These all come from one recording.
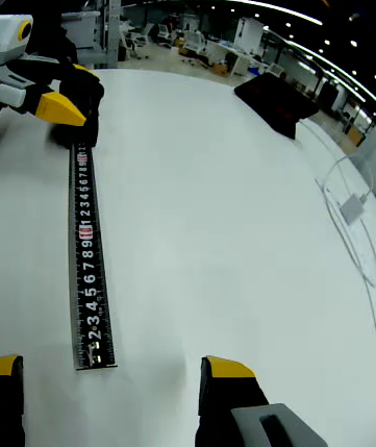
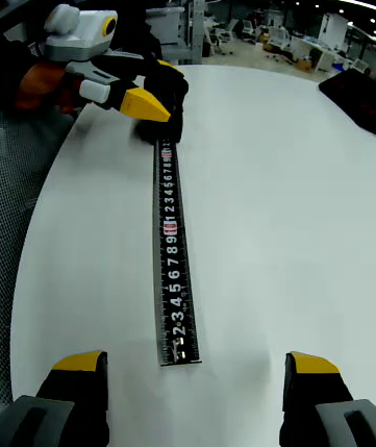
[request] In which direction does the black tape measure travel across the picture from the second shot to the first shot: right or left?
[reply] Left
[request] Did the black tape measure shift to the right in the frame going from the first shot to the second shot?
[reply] Yes
